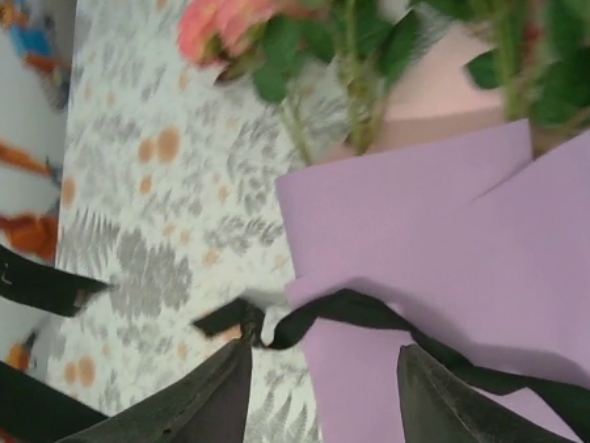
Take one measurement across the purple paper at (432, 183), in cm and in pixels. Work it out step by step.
Physical span ≈ 17.4 cm
Opposite edges: (286, 228), (529, 154)
Span in pixels = √((529 - 286)² + (228 - 154)²) = 254 px
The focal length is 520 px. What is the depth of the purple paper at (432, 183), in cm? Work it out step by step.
Depth = focal length · physical span / span in pixels = 520 · 17.4 / 254 = 35.6 cm
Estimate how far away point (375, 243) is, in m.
0.355
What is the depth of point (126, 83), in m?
0.606
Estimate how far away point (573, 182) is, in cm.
27.8
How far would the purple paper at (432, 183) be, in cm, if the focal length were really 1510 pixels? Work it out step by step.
Depth = focal length · physical span / span in pixels = 1510 · 17.4 / 254 = 103.4 cm
